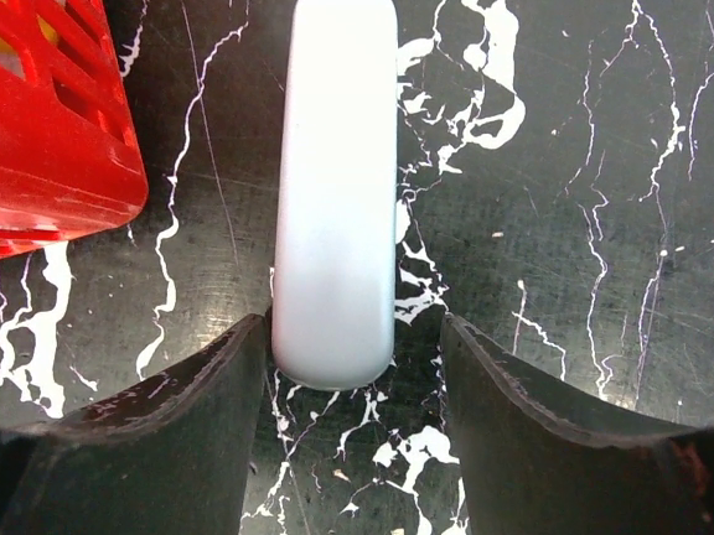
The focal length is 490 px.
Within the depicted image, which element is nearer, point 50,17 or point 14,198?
point 14,198

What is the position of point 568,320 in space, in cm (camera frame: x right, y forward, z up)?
(6.8, 15.6, -1.7)

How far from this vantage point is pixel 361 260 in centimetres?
11.5

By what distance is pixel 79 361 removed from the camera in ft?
0.517

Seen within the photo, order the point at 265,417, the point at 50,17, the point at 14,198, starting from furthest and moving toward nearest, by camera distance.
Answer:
the point at 265,417 > the point at 50,17 > the point at 14,198

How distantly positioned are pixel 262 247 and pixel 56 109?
0.073 m

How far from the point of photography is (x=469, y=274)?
0.157 m

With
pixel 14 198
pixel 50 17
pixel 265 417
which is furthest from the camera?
pixel 265 417

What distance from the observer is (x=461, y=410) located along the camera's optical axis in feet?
0.384

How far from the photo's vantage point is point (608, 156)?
0.158 m

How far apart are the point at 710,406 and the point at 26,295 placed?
22.6cm

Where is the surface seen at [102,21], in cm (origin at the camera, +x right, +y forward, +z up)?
(-7.4, 14.1, 7.2)

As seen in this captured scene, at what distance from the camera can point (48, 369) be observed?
6.21 inches

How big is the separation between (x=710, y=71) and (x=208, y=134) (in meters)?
0.168

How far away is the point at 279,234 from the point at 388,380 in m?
0.065

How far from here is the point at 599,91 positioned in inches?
6.26

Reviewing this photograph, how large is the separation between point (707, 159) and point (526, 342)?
0.086 meters

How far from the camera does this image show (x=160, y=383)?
0.093 meters

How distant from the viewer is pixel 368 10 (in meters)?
0.122

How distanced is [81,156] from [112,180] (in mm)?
16

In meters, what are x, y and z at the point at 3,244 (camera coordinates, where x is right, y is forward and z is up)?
(-0.095, 0.129, 0.006)

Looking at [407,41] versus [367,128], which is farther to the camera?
[407,41]
